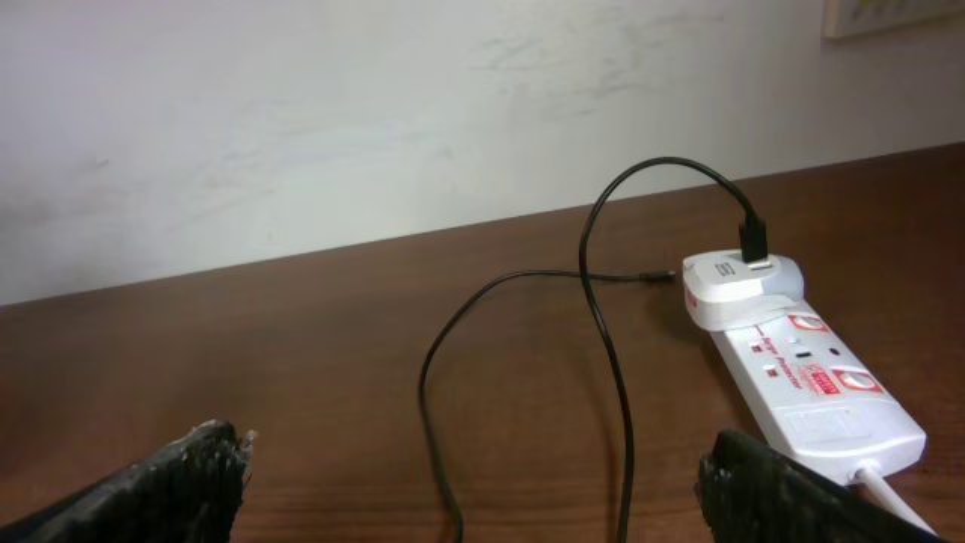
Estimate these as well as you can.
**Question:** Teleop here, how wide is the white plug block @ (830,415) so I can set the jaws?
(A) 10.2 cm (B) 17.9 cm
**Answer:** A

